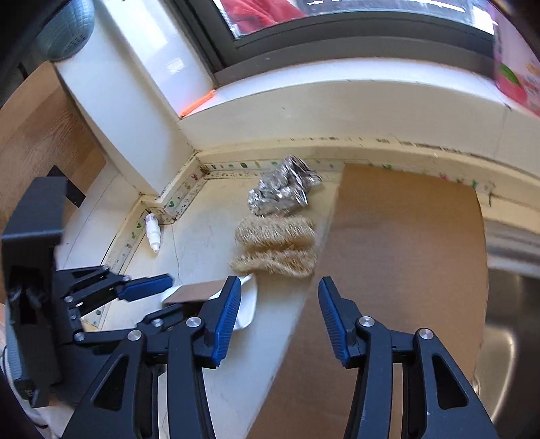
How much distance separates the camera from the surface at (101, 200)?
30.0cm
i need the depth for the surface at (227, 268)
26.6cm
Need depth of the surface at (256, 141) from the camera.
32.0cm
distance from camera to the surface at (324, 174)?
29.4cm
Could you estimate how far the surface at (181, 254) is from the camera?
30.1cm
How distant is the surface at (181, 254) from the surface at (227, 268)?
9.1cm
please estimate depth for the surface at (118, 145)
25.9cm
